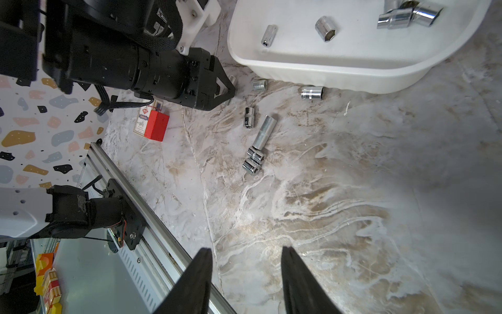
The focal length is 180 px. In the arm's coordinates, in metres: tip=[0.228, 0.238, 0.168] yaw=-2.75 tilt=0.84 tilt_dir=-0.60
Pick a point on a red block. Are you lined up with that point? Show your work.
Red block: at (157, 119)
Going straight down, the gripper lands at: (311, 222)
Offset right in the image ≈ -0.305 m
Offset up in the image ≈ 0.182 m
Image right, in the arm's axes = (cos(yaw), sin(yaw)) = (cos(-2.75), sin(-2.75)) = (-0.924, -0.382)
Image up, in the arm's axes = (-sin(yaw), cos(yaw)) = (0.382, -0.924)
Move = offset right × image right + offset up × image up = -0.305 × (-0.924, -0.382) + 0.182 × (0.382, -0.924) = (0.351, -0.052) m
Goal = tip + move = (0.228, 0.238) + (0.351, -0.052) = (0.579, 0.186) m
Length of the move = √(0.351² + (-0.052)²) = 0.355 m
Lined up (within 0.02 m)? 0.355 ≥ 0.02, so no
